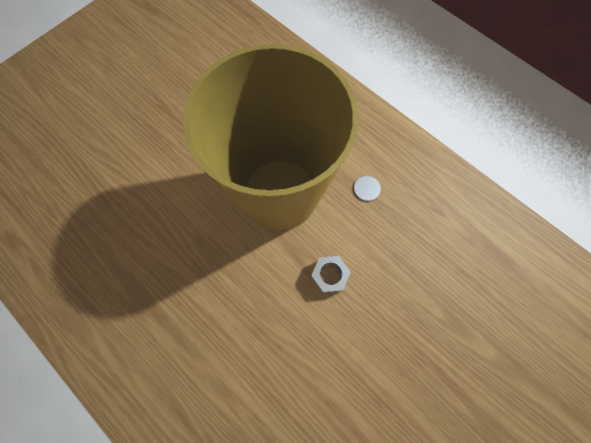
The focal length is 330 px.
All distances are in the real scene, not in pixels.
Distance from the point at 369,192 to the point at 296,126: 8.6cm
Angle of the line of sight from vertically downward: 17 deg
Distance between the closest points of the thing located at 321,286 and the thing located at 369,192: 5.5cm
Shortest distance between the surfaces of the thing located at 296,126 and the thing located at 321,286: 3.1cm
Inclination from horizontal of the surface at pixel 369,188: 0 deg
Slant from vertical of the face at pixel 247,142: 7 deg
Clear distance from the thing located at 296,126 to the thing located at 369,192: 3.0cm
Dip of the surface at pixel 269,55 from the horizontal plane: 83 deg
